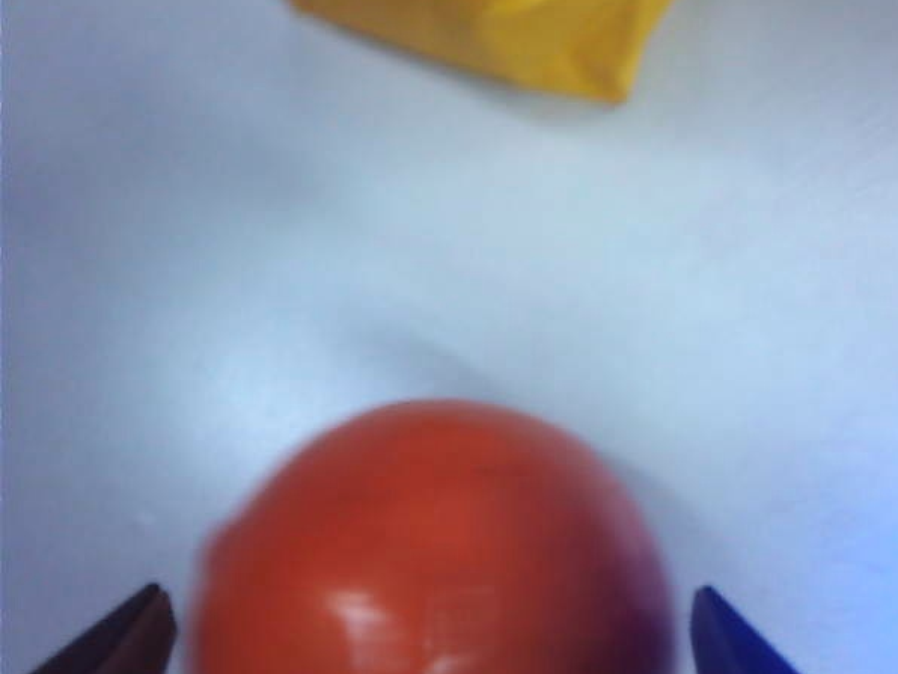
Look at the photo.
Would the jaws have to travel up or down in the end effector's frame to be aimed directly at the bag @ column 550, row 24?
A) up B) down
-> A
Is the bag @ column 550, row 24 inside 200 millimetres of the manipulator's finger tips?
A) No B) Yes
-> B
